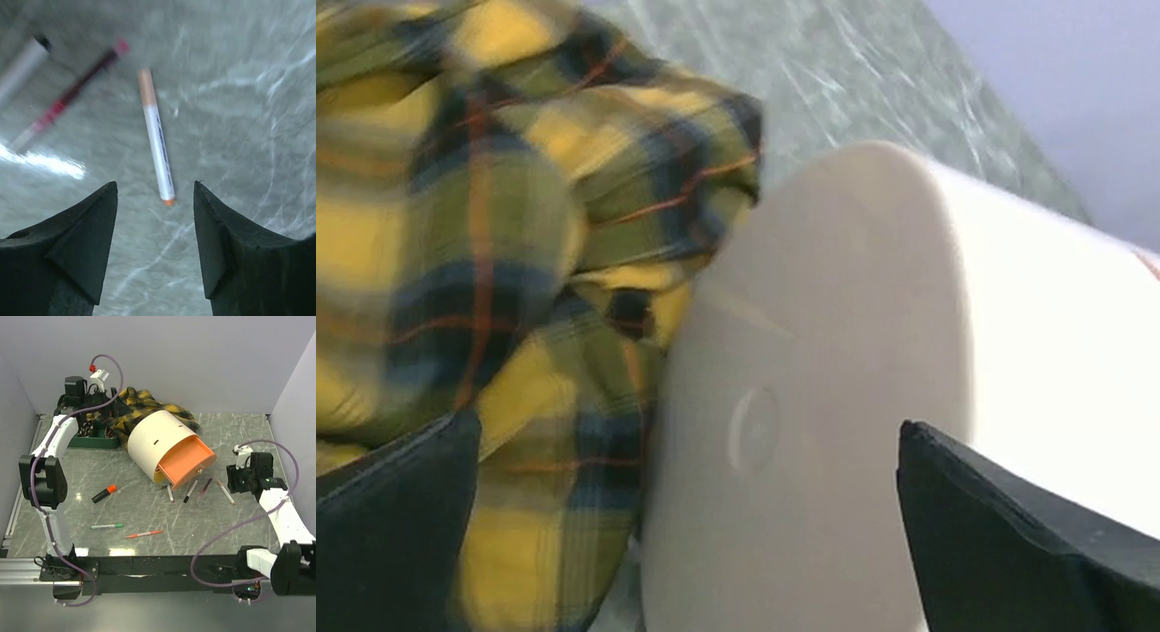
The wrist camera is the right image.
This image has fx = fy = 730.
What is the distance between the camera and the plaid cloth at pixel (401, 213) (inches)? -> Looks like 11.8 inches.
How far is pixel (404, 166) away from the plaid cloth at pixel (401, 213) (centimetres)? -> About 3.3 centimetres.
